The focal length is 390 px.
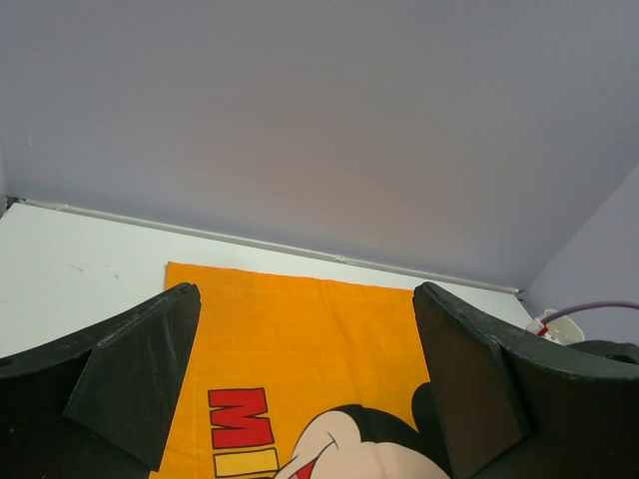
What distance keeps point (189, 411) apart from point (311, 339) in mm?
220

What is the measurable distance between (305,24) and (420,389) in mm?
589

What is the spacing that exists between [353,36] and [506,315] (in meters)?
0.70

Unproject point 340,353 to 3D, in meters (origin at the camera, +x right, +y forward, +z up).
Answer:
(0.030, 0.626, -0.174)

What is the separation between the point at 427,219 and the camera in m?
0.84

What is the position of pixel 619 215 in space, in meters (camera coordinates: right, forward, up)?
(0.663, 0.861, 0.067)

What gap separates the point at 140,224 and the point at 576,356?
742 millimetres

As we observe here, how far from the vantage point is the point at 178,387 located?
129 millimetres

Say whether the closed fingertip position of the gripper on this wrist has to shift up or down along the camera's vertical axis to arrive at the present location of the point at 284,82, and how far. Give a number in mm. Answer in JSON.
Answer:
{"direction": "up", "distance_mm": 275}

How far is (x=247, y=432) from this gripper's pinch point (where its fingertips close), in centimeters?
39.3

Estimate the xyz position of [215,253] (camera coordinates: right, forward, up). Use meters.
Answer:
(-0.196, 0.715, -0.016)

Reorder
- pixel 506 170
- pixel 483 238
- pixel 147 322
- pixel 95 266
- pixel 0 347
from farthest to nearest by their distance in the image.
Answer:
pixel 483 238 → pixel 506 170 → pixel 95 266 → pixel 0 347 → pixel 147 322

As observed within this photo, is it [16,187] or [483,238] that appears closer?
[16,187]

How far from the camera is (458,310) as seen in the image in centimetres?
10.8

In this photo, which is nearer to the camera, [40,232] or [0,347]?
[0,347]

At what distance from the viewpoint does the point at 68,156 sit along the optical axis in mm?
637

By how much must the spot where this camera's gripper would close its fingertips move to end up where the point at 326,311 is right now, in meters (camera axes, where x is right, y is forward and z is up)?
(0.014, 0.543, -0.102)

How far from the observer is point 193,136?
0.65 meters

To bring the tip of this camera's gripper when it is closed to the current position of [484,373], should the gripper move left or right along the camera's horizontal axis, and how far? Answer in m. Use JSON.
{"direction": "right", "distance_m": 0.043}

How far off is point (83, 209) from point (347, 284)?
504 millimetres

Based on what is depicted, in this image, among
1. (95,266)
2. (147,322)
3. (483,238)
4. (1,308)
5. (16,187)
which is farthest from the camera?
(483,238)

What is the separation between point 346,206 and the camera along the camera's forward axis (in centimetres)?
78.9

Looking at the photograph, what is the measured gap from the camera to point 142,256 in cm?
64.3

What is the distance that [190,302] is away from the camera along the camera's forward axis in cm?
13.9

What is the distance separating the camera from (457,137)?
2.388 feet

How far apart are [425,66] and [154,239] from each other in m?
0.55

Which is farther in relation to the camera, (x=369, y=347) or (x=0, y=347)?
(x=369, y=347)
